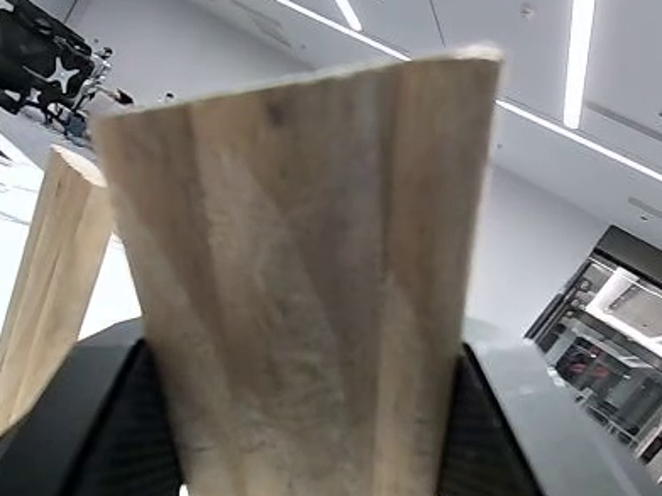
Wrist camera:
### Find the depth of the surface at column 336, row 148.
approx. 6.2 cm

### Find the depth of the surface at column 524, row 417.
approx. 6.2 cm

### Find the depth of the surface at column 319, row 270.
approx. 6.7 cm

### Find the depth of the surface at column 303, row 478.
approx. 7.8 cm

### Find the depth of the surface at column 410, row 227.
approx. 6.6 cm

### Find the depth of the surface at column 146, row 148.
approx. 6.4 cm

